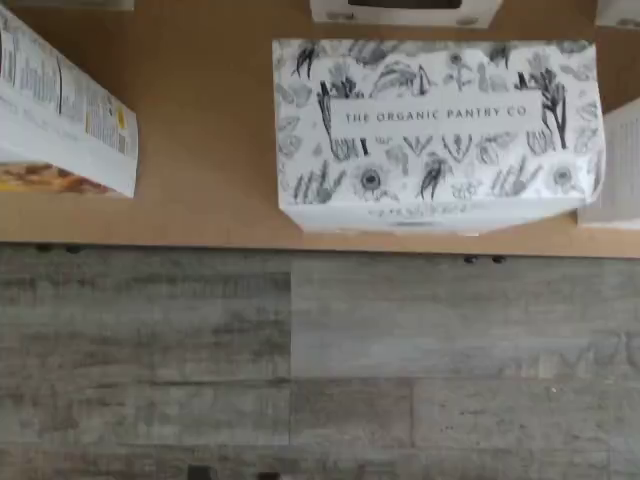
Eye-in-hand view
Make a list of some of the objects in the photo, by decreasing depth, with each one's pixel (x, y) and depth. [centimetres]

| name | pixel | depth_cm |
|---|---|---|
| white food box | [61, 131] | 29.5 |
| white food box | [466, 138] | 22.2 |

